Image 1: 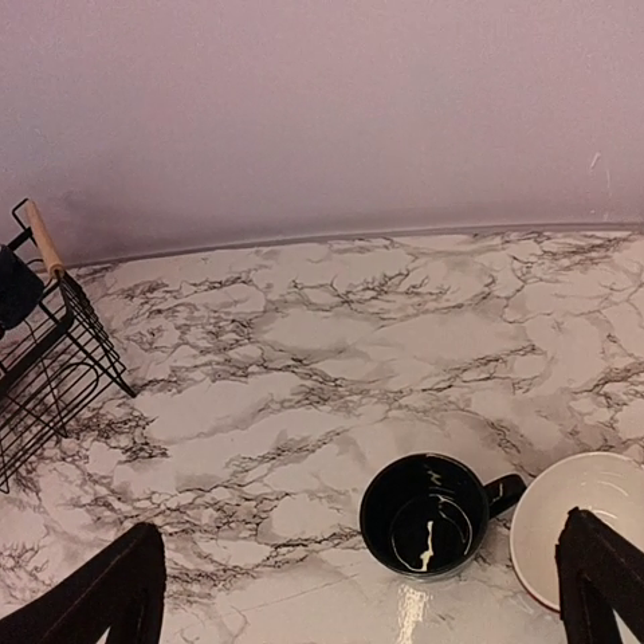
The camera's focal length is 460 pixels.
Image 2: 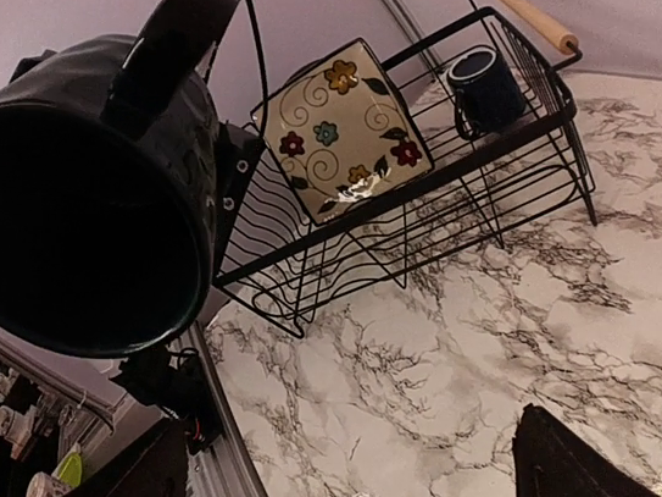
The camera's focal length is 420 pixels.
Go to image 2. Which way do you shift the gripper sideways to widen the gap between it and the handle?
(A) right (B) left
A
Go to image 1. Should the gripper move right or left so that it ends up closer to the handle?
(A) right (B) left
A
